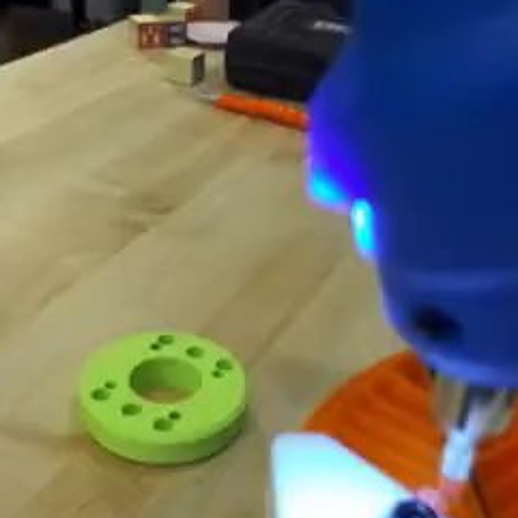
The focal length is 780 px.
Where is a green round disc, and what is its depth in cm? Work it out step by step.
Pixel: (162, 381)
Edge pixels: (78, 398), (246, 398)
Span in pixels = 246 - 78 = 168 px
Physical span ~ 8.5 cm
Depth = focal length * physical span / span in pixels = 780 * 8.5 / 168 = 39.5 cm
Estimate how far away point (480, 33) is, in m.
0.070
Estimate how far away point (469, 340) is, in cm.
9.0
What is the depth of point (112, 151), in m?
0.683
